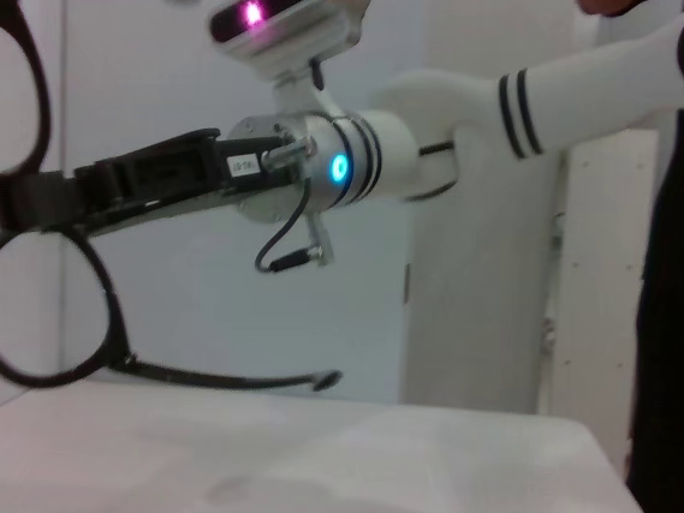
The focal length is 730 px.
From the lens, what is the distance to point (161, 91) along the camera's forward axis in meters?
0.791

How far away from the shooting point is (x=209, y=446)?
2.123 ft

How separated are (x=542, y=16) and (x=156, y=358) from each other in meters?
1.107

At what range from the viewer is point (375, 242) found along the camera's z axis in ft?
2.584

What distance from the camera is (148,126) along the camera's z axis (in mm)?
800

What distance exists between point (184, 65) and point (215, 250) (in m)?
0.201

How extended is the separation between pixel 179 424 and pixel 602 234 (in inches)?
56.94

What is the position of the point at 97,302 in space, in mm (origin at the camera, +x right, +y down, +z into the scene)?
(-279, 52, 841)

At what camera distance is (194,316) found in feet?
2.714

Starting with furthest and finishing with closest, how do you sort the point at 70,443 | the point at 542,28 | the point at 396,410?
the point at 542,28 → the point at 396,410 → the point at 70,443

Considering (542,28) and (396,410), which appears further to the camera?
(542,28)

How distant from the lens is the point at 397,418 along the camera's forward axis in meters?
0.737

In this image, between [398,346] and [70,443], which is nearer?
[70,443]

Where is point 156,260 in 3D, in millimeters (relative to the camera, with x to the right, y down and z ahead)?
(-208, 4, 823)

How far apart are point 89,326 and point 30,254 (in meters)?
0.134

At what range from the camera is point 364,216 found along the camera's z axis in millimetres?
785

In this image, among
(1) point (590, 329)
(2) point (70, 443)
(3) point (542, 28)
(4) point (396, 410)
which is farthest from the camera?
(1) point (590, 329)

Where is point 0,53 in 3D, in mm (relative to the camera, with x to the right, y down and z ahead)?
(-307, -183, 664)

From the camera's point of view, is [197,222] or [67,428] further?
[197,222]

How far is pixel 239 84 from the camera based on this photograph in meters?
0.778

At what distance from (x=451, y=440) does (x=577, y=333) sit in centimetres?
138.5

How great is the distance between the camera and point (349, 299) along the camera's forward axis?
800 millimetres

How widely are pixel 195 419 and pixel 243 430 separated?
0.056m
